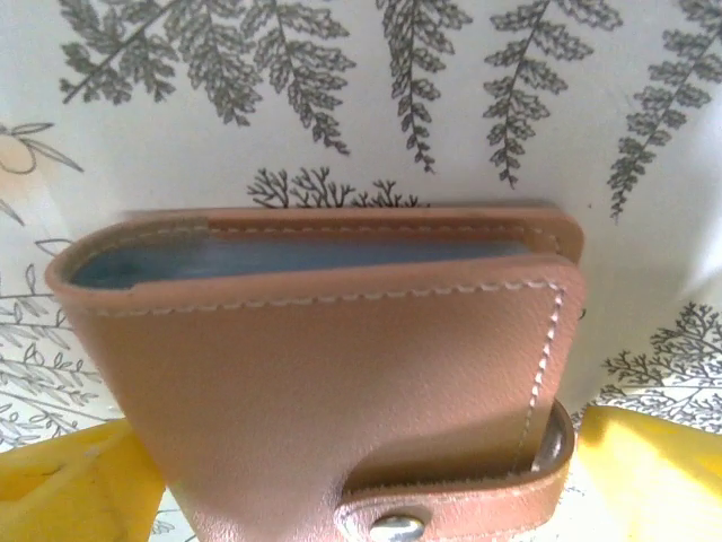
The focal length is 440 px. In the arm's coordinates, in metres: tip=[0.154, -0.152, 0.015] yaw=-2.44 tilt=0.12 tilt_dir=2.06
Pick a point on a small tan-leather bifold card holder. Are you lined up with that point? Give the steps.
Small tan-leather bifold card holder: at (329, 375)
Going straight down, the gripper lands at: (373, 432)
Gap right in the picture ≈ -0.006 m
Gap up in the picture ≈ 0.033 m
Picture right, in the arm's axes = (cos(yaw), sin(yaw)) = (cos(-2.44), sin(-2.44)) = (-0.764, -0.645)
Picture up, in the arm's axes = (-sin(yaw), cos(yaw)) = (0.645, -0.764)
Move = gap right × picture right + gap up × picture up = -0.006 × (-0.764, -0.645) + 0.033 × (0.645, -0.764) = (0.026, -0.021) m
Target = tip + move = (0.154, -0.152) + (0.026, -0.021) = (0.180, -0.173) m
Length of the move = √(0.026² + (-0.021)²) = 0.033 m
Lined up (within 0.02 m)? 0.033 ≥ 0.02, so no
